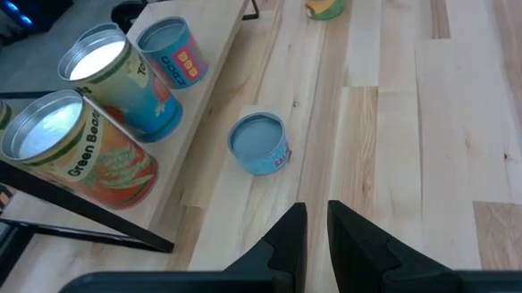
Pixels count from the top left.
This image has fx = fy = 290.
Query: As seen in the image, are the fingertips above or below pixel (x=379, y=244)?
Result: above
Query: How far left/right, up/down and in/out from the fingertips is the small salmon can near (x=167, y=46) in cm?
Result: 14.8 cm left, 7.0 cm up, 25.3 cm forward
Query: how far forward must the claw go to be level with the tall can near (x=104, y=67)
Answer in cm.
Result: 16.8 cm
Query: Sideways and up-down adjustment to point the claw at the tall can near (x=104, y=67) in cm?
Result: 17.3 cm left, 4.9 cm up
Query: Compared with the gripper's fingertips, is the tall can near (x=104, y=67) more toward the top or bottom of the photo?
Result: top
